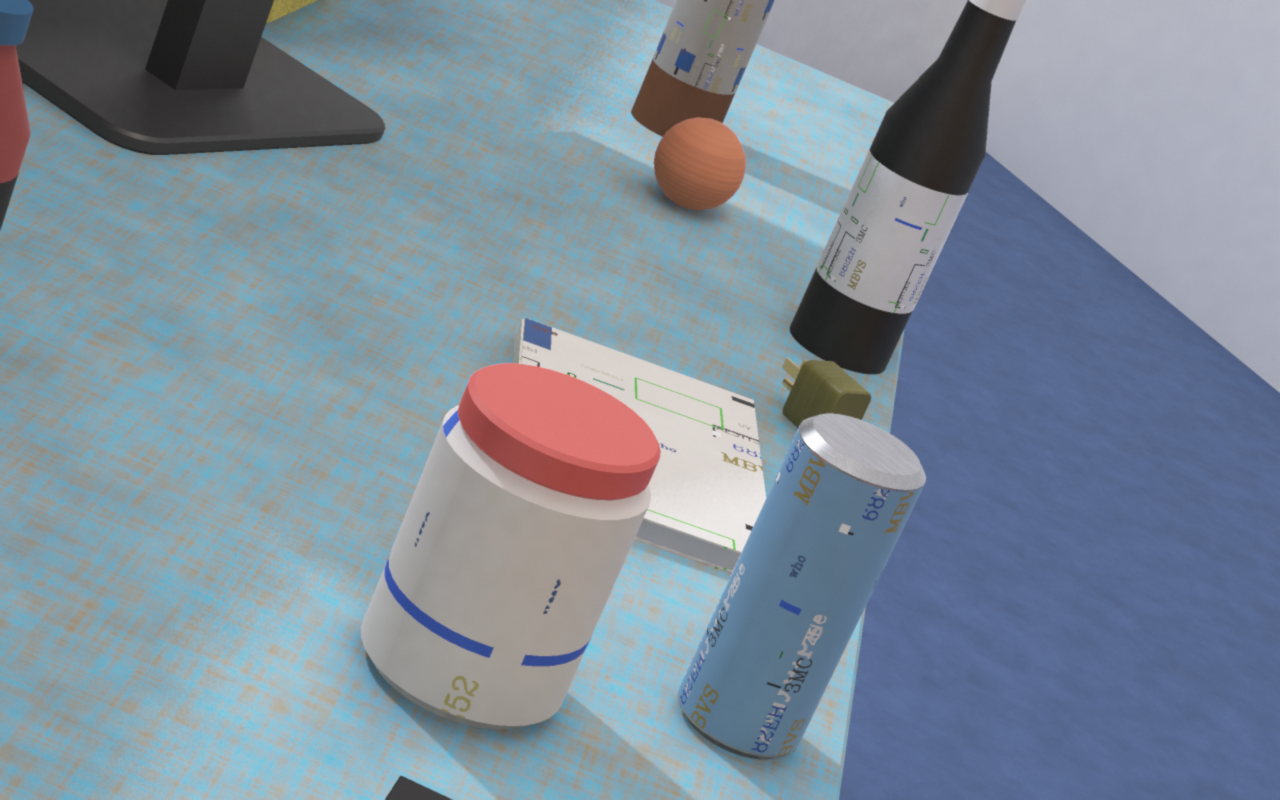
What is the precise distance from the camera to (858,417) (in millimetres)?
1382

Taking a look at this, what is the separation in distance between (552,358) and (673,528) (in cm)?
15.7

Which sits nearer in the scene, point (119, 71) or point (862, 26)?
point (119, 71)

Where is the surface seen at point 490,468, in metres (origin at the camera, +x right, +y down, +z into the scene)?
(-0.054, 0.025, 0.958)

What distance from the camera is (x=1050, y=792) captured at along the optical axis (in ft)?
9.935

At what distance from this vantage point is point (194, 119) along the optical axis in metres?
1.427

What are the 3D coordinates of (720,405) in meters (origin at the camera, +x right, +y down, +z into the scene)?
(0.041, 0.003, 1.345)

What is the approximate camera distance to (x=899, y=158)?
4.779ft

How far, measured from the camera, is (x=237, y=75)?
1492 mm

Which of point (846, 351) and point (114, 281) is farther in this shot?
point (846, 351)

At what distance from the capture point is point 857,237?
147.7 cm

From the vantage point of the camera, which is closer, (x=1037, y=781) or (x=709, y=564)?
(x=709, y=564)

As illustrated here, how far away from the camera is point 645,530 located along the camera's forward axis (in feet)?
3.920

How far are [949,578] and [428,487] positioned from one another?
2.537m

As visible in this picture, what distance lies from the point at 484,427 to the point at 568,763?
0.446ft

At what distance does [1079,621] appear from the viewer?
11.483 feet

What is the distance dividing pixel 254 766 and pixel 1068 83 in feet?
15.041
